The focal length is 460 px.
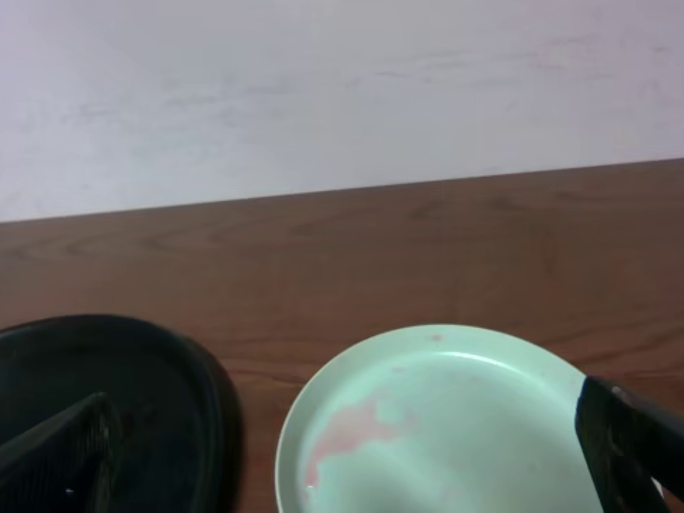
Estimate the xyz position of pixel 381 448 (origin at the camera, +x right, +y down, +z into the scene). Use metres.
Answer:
(0.023, 0.112, 0.271)

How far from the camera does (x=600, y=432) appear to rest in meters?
0.089

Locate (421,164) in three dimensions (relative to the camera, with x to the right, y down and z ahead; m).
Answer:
(0.104, -0.121, 0.609)

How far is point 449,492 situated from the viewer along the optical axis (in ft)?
0.806

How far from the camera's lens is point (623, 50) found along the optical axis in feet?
1.716

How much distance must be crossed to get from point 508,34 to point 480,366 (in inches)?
15.77

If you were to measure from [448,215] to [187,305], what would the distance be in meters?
0.300

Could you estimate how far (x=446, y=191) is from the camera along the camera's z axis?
0.591 meters

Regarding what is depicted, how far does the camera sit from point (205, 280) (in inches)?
18.96

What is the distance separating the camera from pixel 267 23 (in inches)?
20.86

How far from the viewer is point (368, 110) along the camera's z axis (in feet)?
1.888

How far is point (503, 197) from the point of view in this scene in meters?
0.553

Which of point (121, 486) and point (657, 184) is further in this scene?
point (657, 184)

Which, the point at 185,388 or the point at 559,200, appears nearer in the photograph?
the point at 185,388

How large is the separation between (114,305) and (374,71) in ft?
1.285

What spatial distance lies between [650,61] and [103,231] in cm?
71.5

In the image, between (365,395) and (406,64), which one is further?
(406,64)

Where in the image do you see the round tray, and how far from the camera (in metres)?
[56,376], 0.371 metres

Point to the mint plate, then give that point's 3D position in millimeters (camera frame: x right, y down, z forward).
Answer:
[453, 399], at (71, 91, 295)
